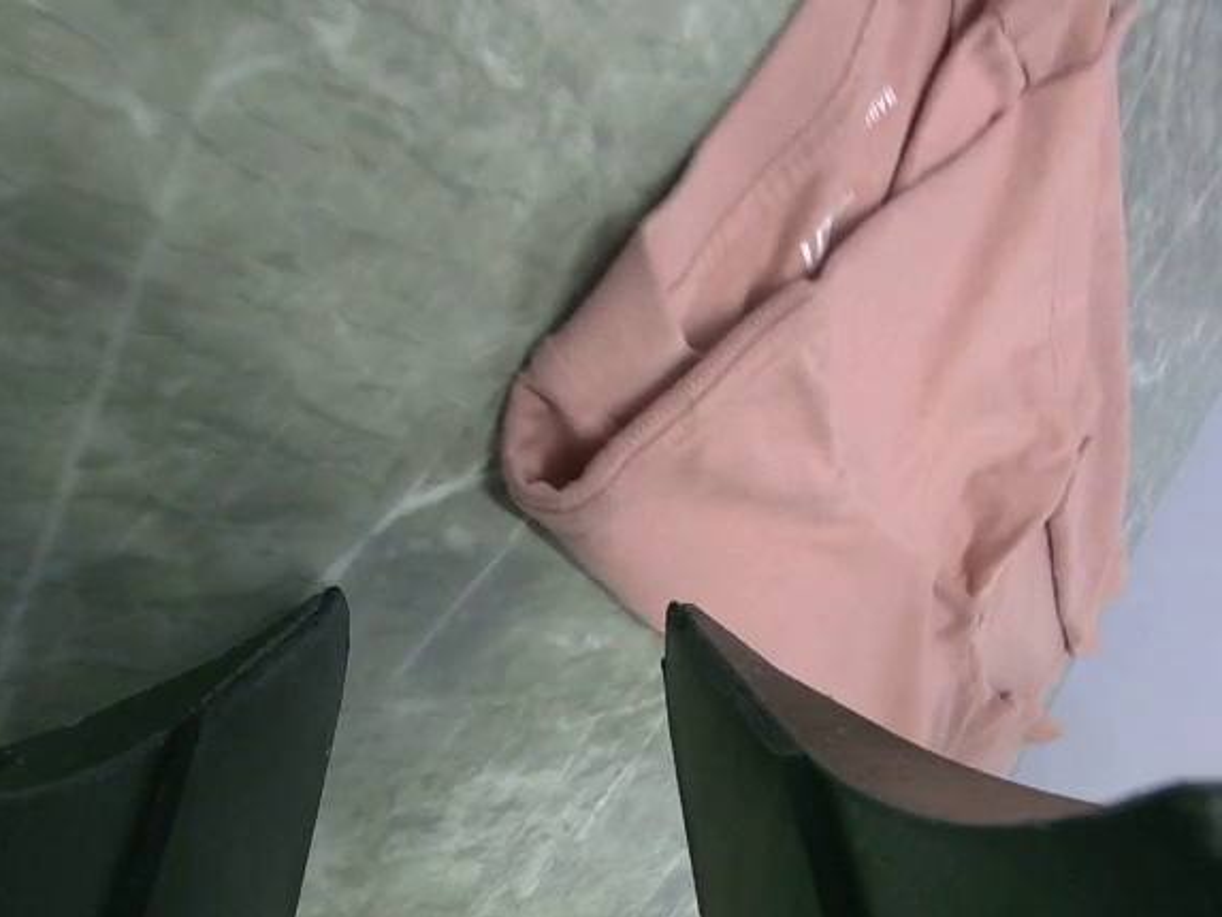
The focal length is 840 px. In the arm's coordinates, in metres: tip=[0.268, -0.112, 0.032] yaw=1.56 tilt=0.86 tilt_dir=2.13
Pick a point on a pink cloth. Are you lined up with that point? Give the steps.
Pink cloth: at (826, 416)
Spot straight below the gripper: (425, 569)
Offset right in the picture ≈ 0.108 m
Offset up in the picture ≈ 0.012 m
Picture right, in the arm's axes = (cos(yaw), sin(yaw)) = (cos(1.56), sin(1.56)) = (0.011, 1.000)
Picture up, in the arm's axes = (-sin(yaw), cos(yaw)) = (-1.000, 0.011)
Move = offset right × picture right + offset up × picture up = 0.108 × (0.011, 1.000) + 0.012 × (-1.000, 0.011) = (-0.011, 0.108) m
Target = tip + move = (0.268, -0.112) + (-0.011, 0.108) = (0.257, -0.004) m
Length of the move = √((-0.011)² + 0.108²) = 0.109 m
Lined up (within 0.02 m)? 0.109 ≥ 0.02, so no
